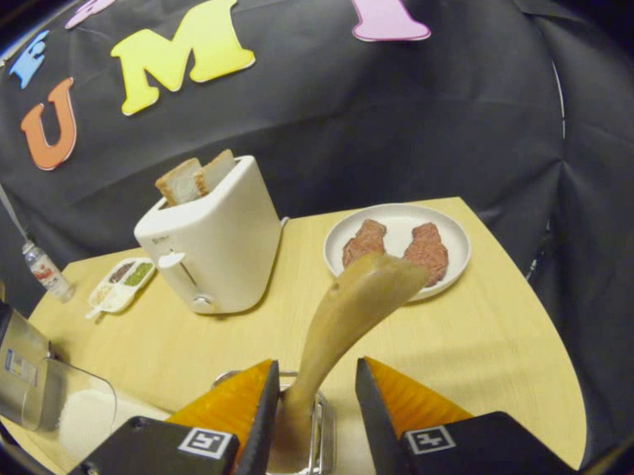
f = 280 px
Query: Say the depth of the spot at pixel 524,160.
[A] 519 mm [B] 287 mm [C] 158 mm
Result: [A] 519 mm
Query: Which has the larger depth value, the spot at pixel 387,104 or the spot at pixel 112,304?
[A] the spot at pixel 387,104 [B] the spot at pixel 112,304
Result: [A] the spot at pixel 387,104
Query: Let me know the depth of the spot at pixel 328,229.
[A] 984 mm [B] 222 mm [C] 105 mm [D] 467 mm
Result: [D] 467 mm
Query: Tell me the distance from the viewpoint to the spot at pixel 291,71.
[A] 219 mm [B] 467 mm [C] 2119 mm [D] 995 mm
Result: [B] 467 mm
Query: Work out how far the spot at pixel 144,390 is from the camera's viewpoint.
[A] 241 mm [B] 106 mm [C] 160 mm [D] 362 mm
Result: [A] 241 mm
